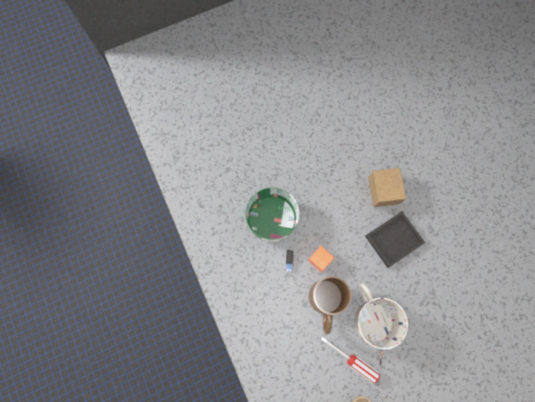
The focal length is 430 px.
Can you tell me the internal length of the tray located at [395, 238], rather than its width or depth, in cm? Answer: 8
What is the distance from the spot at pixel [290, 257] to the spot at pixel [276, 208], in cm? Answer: 11
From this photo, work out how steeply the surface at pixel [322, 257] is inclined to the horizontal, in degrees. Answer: 0
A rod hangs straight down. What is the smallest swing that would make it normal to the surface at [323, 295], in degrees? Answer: 0
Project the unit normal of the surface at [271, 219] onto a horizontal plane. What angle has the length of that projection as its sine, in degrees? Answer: 0
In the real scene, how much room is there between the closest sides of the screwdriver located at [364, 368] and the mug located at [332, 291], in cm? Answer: 2
